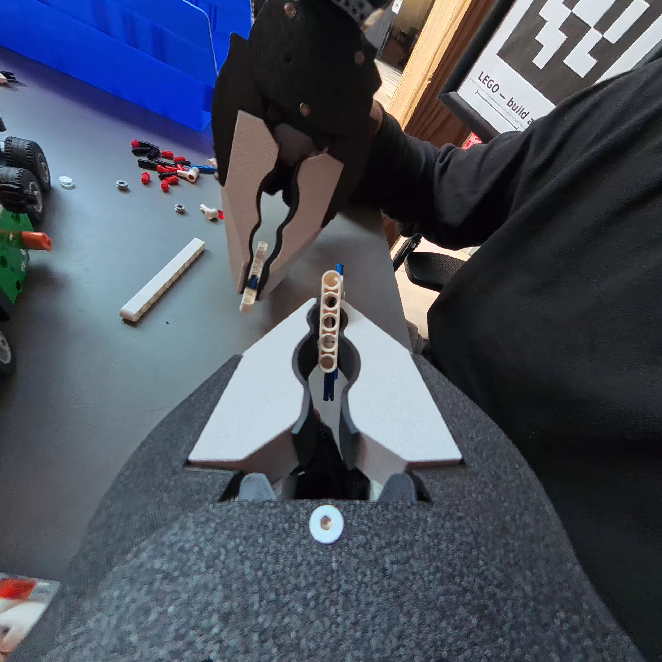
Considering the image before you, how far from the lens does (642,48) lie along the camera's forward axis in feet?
1.189

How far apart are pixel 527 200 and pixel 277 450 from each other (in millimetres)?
353

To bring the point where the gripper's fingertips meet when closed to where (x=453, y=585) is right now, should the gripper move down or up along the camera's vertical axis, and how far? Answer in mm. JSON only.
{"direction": "down", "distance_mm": 54}

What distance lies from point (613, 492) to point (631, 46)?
55.6 cm

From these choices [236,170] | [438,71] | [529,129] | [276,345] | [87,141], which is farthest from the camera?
[438,71]

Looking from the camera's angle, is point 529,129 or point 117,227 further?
point 529,129

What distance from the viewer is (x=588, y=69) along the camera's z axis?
1.305ft

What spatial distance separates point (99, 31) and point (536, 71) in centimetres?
57.7

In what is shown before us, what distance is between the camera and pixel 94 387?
0.465ft

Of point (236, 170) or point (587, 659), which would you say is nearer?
point (587, 659)

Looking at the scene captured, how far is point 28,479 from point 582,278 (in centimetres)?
36.9

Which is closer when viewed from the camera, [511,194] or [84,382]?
[84,382]

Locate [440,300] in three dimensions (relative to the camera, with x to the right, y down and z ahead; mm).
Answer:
(151, -42, 381)

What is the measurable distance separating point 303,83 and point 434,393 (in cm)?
17.5

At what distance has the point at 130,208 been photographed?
8.58 inches

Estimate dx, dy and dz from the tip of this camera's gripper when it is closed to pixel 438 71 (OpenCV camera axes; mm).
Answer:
(219, -516, 414)

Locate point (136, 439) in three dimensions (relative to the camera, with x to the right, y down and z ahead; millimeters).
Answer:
(-95, 53, 136)

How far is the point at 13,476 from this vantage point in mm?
113

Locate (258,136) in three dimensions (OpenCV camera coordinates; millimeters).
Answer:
(-41, -110, 157)

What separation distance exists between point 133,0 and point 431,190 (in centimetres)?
33.3

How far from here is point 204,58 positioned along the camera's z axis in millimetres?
266

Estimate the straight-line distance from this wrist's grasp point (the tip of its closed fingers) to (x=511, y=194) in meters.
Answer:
0.291

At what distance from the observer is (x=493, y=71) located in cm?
46.6

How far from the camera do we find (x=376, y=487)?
0.086 m

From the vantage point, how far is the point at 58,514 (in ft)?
0.368

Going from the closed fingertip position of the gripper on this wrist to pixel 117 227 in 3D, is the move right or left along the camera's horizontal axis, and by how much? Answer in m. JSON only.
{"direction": "left", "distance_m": 0.156}

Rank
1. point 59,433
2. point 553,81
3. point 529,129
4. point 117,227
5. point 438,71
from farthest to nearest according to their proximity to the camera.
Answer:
point 438,71 > point 553,81 > point 529,129 > point 117,227 > point 59,433
